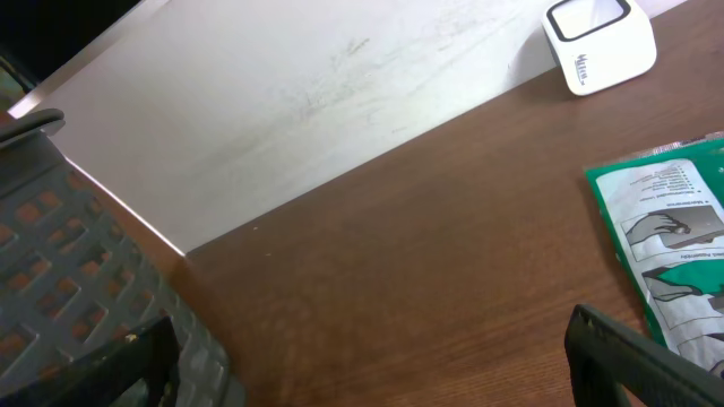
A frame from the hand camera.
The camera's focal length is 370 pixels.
What distance is the packet from the robot's fingertips? Use meters.
0.276 m
